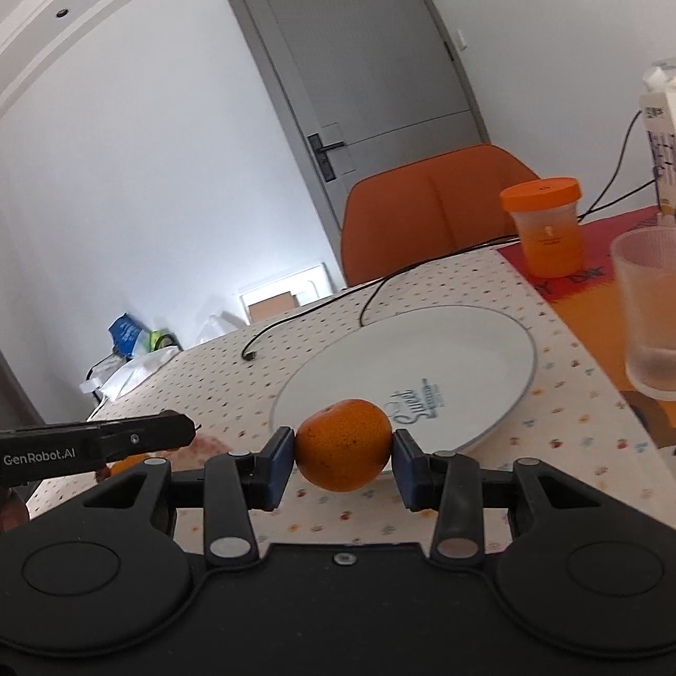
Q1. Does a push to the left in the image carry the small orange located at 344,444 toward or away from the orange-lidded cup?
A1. away from

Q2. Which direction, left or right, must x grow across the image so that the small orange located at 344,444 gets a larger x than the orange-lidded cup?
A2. left

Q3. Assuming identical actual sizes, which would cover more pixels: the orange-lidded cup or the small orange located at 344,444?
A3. the small orange

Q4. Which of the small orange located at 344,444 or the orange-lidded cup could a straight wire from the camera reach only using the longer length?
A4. the orange-lidded cup

